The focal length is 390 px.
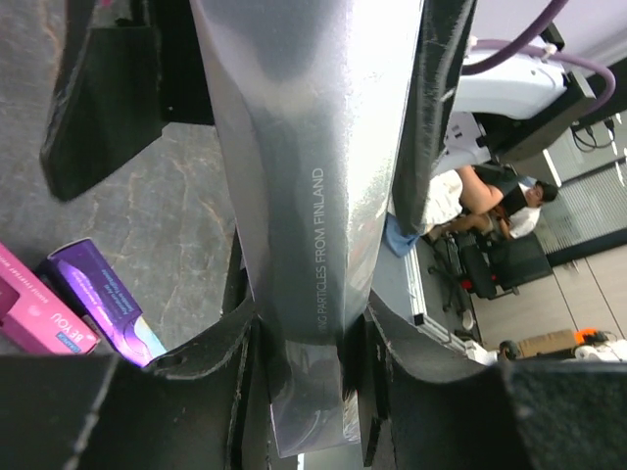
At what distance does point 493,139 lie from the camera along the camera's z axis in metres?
0.429

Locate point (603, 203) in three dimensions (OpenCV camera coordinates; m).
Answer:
(2.887, -0.338, 3.852)

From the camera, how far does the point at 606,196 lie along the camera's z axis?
386.2cm

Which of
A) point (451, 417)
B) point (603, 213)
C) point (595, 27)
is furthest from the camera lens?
point (603, 213)

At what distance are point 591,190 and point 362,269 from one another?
15.826 feet

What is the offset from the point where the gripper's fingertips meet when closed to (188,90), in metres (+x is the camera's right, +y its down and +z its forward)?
(-0.052, -0.079, 0.008)

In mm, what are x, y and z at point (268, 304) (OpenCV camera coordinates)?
(-12, 17, 95)

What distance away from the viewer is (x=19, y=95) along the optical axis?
0.388m

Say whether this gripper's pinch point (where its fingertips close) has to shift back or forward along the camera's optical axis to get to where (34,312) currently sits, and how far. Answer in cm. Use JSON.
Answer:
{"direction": "forward", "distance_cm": 14.4}

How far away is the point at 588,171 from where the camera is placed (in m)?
4.052

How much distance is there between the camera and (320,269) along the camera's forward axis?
8.8 cm

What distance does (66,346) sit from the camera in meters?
0.302

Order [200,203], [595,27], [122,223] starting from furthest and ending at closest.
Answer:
[595,27] > [200,203] > [122,223]

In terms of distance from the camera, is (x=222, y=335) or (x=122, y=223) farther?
(x=122, y=223)

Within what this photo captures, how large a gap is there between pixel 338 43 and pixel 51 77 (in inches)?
19.47

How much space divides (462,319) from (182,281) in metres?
3.759

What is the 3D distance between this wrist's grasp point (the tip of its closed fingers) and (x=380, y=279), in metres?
0.745

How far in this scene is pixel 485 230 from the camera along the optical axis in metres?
3.706

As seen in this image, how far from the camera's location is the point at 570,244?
3872 millimetres

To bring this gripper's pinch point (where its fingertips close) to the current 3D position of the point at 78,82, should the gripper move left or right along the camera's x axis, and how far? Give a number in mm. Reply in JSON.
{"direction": "left", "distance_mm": 62}

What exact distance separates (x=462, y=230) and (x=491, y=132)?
3.610m

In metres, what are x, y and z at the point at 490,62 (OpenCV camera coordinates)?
(0.132, -0.135, 0.294)

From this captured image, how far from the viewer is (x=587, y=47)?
686 mm

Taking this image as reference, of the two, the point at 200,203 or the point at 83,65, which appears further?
the point at 200,203

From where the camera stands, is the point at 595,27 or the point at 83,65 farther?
the point at 595,27

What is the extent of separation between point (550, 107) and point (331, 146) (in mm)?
388

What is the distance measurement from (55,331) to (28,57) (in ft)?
1.022
